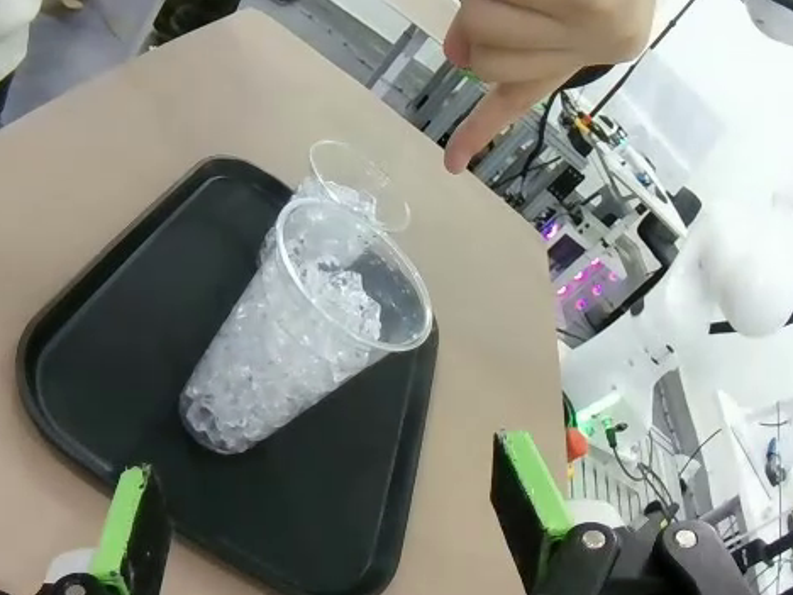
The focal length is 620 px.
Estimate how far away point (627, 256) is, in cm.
312.5
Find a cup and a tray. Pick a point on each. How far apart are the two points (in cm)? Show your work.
Cup: pixel (310, 334), depth ≈ 27.4 cm
Tray: pixel (307, 509), depth ≈ 36.7 cm
Difference across the image ≈ 12.3 cm
Depth difference = 36.7 − 27.4 = 9.3 cm
Total distance = √(difference across the image² + depth difference²) = √(12.3² + 9.3²) = 15.4 cm
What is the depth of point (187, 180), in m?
0.490
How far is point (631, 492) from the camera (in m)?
0.836
